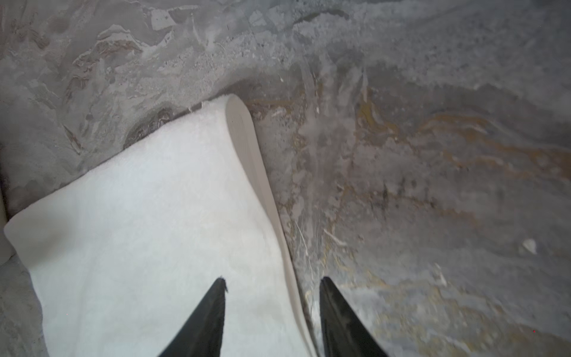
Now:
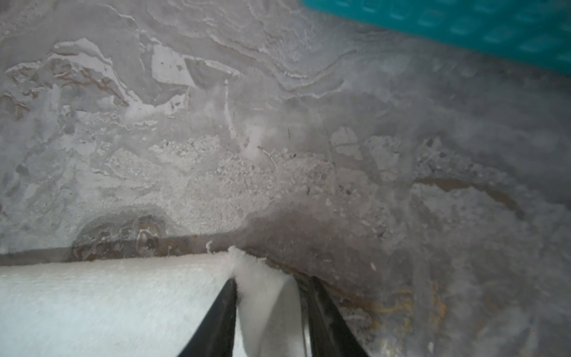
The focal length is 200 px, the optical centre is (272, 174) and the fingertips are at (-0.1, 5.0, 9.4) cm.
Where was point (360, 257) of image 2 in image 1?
[274, 78]
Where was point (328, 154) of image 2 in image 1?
[249, 29]
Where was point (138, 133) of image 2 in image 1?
[150, 64]
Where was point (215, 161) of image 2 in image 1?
[193, 60]
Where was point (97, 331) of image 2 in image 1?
[142, 183]
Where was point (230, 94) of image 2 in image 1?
[195, 20]
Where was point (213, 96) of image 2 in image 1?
[186, 25]
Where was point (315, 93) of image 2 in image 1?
out of view
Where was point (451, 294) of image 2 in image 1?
[321, 76]
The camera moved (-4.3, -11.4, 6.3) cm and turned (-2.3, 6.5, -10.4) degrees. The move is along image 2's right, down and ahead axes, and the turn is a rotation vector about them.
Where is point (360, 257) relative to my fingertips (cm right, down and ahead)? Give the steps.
Match in image 1: (274, 78)
Lens distortion: small
Without the rotation = (274, 78) rotated by (2.3, -6.5, 10.4) degrees = (270, 68)
Disparity in y = 68 - 257 = -189 px
Pixels from centre = 68 - 174 = -106 px
Depth = (focal length × move down - pixels from centre × move ahead) / disparity = (200 × (-11.4) - (-106) × 6.3) / (-189) = (-2280 - (-667.8)) / (-189) = -1612.2 / (-189) = 8.5 cm
Right of the camera ≈ 3.8 cm
Down from the camera ≈ 3.3 cm
Offset = (right, down, depth) - fingertips = (3.8, 3.3, 8.5) - (-0.1, 5.0, 9.4) = (3.9, -1.7, -0.9) cm
Between the fingers? no
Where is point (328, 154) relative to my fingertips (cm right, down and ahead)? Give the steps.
Match in image 1: (249, 29)
Lens distortion: small, but non-square pixels can throw off triangulation
Estimated depth ≈ 9.7 cm
Right of the camera = (x - centre x) × depth / focal length = (328 - 272) × 9.7 / 200 = 2.7 cm
Down from the camera = (y - centre y) × depth / focal length = (154 - 174) × 9.7 / 200 = -1.0 cm
Offset = (right, down, depth) - fingertips = (2.7, -1.0, 9.7) - (-0.1, 5.0, 9.4) = (2.8, -6.0, 0.3) cm
Between the fingers? no
